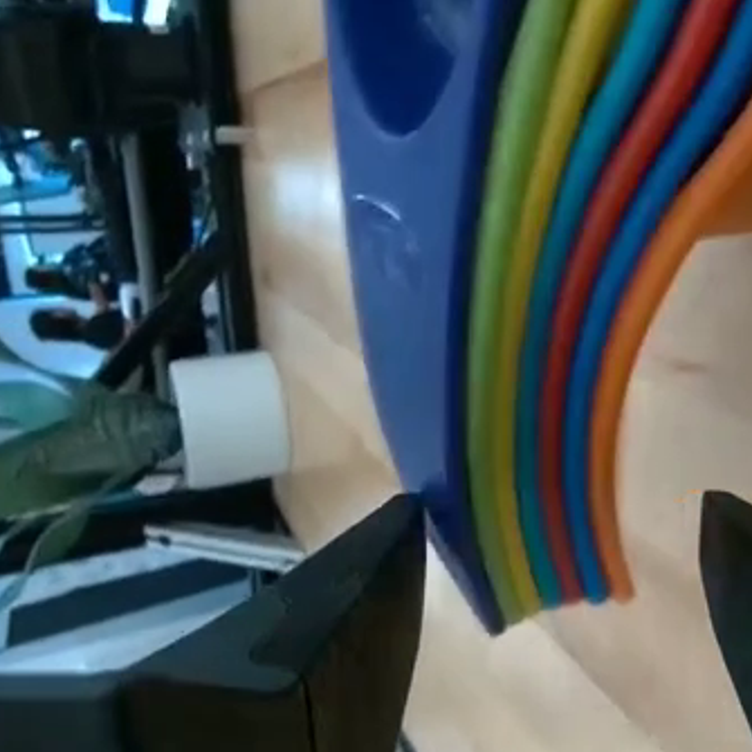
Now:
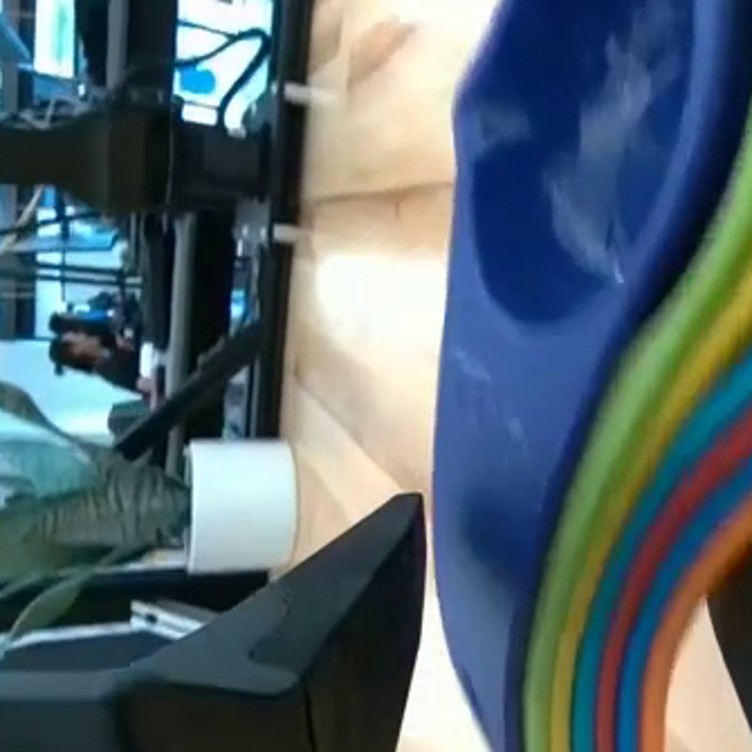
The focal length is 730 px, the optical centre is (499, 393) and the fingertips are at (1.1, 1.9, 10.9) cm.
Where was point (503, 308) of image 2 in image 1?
[383, 123]
